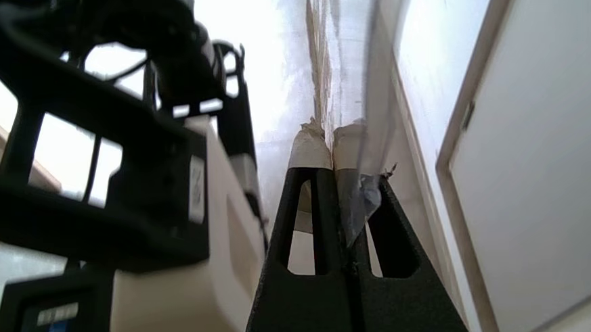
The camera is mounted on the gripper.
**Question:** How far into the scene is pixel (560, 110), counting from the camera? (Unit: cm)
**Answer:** The z-distance from the camera to pixel (560, 110) is 65.4 cm.

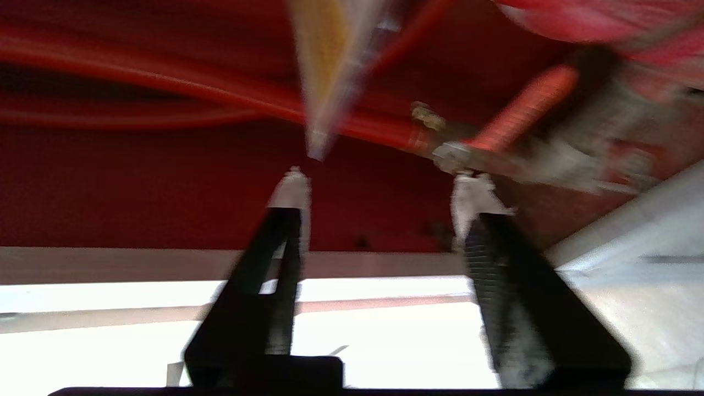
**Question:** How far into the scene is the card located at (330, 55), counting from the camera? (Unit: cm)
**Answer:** The z-distance from the camera to the card located at (330, 55) is 14.3 cm.

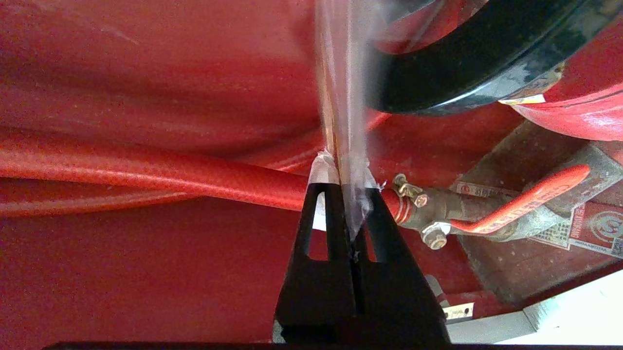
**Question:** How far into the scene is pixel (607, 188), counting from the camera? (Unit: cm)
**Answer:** The z-distance from the camera to pixel (607, 188) is 24.8 cm.

